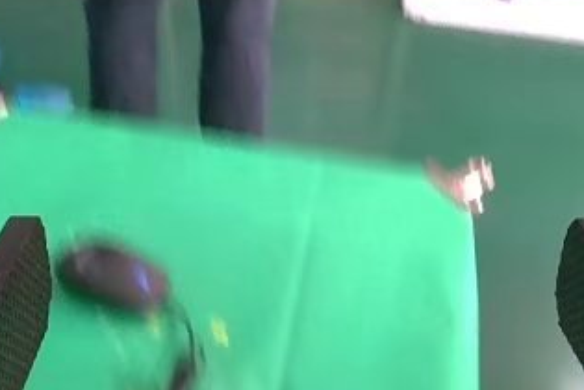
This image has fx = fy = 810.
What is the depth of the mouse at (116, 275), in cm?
70.0
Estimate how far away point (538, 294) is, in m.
1.735
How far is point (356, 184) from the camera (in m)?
0.808
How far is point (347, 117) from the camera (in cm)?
217.2
